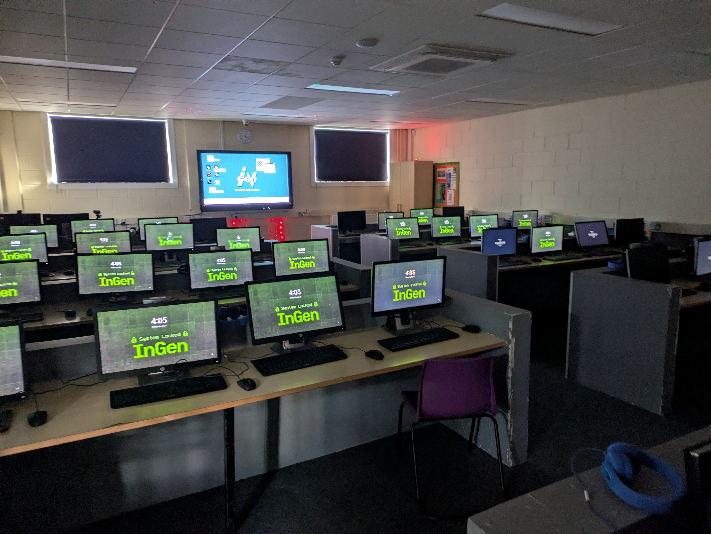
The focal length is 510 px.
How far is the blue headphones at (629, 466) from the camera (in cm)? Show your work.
Opposite edges: (603, 460), (682, 496)
True span ~ 20.2 cm
Span in the image = sqrt((682 - 603)**2 + (496 - 460)**2) = 87 px
Distance from the camera = focal length * true span / span in the image = 510 * 20.2 / 87 = 118.4 cm
